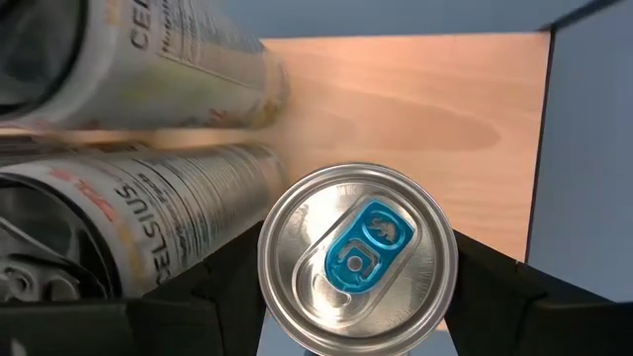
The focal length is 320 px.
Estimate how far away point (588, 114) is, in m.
0.265
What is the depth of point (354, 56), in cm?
21.4
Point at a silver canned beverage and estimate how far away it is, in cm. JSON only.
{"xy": [113, 221], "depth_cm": 7.5}
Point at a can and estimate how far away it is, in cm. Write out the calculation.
Location: (357, 253)
Edge pixels: (258, 257), (457, 260)
Size in the image = √((457 − 258)² + (260 − 257)²) = 199 px
Physical size ≈ 5.2 cm
Depth = focal length × physical size / size in the image = 320 × 5.2 / 199 = 8.4 cm
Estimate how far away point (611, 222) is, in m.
0.271
